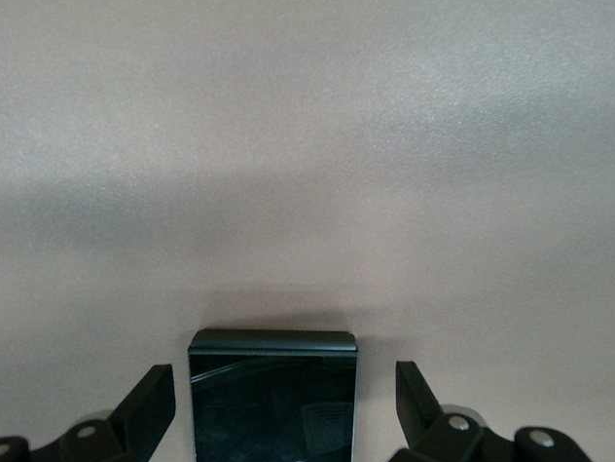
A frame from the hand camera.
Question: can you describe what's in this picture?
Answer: it's a mostly empty, pale greyish surface with soft patches of light and shadow on it. at the bottom there's a shiny black rectangular thing, cut off by the edge of the photo, with a dark gripper finger on either side of it.

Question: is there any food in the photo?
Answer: no, there's no food in view.

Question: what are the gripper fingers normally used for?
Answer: grabbing and holding things

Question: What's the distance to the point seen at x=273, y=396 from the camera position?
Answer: It's about 161 millimeters away.

